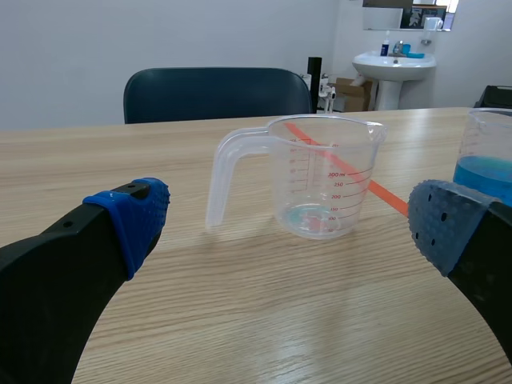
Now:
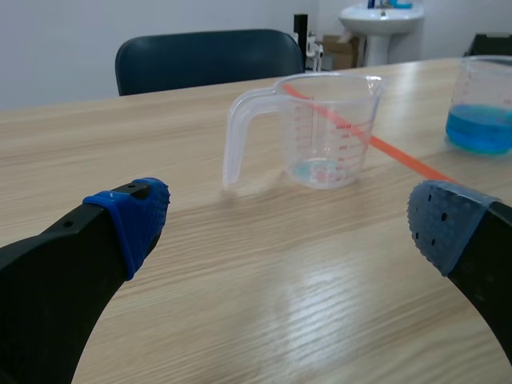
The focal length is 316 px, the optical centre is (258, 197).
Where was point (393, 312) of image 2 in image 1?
out of view
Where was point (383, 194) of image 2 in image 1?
[381, 249]
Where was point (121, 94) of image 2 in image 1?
[126, 122]
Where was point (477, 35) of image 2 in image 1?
[488, 87]
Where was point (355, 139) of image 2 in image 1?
[353, 186]
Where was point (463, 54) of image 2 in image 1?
[474, 105]
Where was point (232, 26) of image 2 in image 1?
[248, 65]
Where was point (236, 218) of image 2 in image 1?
[213, 266]
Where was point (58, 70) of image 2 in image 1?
[78, 95]
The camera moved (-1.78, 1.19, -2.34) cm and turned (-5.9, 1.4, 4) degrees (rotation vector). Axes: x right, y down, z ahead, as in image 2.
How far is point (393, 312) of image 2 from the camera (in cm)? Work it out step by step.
Match in image 1: out of view, so can't triangulate
Depth ≈ 18.3 cm
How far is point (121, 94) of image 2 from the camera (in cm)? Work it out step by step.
Match in image 1: (126, 122)
Lens distortion: small
With the camera's turn undone = (126, 122) rotated by (5.9, -1.4, -4) degrees = (107, 96)
Shift in x = 107 − 121 = -14 px
Pixels from centre = 107 − 258 = -151 px
Depth = (focal length × move right − pixels from centre × move ahead) / shift = (316 × (-1.78) − (-151) × (-2.34)) / (-14) = (-562.48 − 353.34) / (-14) = -915.82 / (-14) = 65.4 cm
